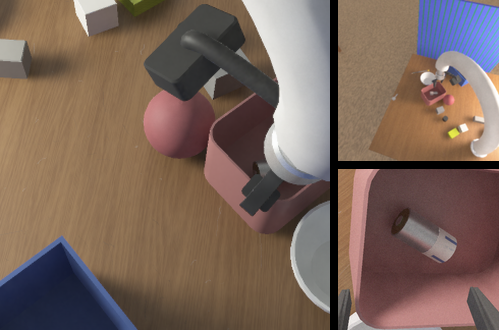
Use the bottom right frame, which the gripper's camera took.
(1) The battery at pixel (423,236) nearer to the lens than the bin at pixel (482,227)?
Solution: Yes
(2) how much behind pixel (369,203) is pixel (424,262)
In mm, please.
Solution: Around 36 millimeters
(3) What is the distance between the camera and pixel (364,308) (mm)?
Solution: Around 149 millimeters
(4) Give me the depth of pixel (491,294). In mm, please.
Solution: Around 209 millimeters
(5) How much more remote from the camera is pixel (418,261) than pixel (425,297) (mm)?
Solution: Around 35 millimeters
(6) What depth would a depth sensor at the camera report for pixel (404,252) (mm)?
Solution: Around 212 millimeters
